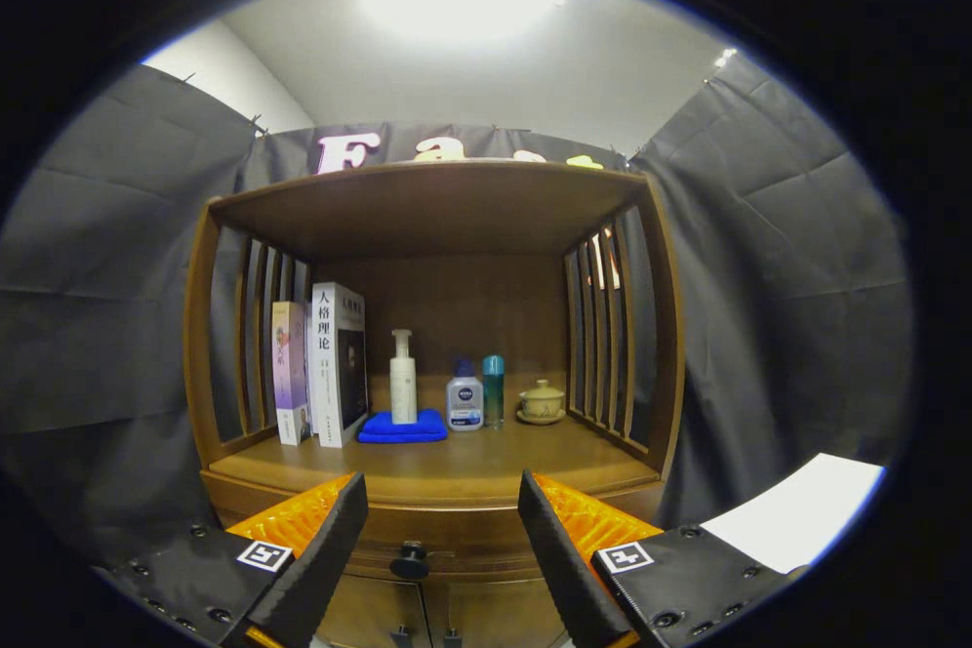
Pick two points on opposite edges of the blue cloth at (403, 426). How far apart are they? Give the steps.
Actual span ≈ 12.4 cm
Opposite edges: (361, 429), (443, 424)
Apparent span = √((443 - 361)² + (429 - 424)²) = 82 px
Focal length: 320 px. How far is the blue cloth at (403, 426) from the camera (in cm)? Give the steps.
Distance = focal length · actual span / apparent span = 320 · 12.4 / 82 = 48.4 cm
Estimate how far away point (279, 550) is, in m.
0.064
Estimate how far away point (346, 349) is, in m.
0.473
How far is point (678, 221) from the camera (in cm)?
102.8
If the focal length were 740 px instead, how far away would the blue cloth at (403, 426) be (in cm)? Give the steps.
Distance = focal length · actual span / apparent span = 740 · 12.4 / 82 = 111.9 cm
